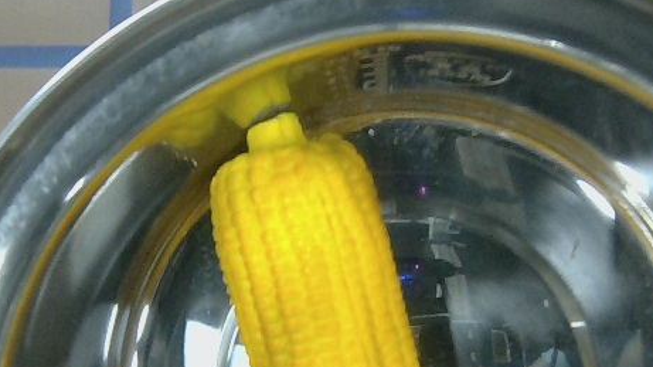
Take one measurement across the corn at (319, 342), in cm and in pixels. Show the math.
Actual size ≈ 4.8 cm
Opposite edges: (250, 361), (407, 318)
Apparent size = sqrt((407 - 250)^2 + (361 - 318)^2) = 163 px
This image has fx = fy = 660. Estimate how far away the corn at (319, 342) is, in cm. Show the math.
Depth = focal length * actual size / apparent size = 660 * 4.8 / 163 = 19.4 cm
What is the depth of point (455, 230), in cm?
23.3
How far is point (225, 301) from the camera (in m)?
0.240
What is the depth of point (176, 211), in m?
0.208
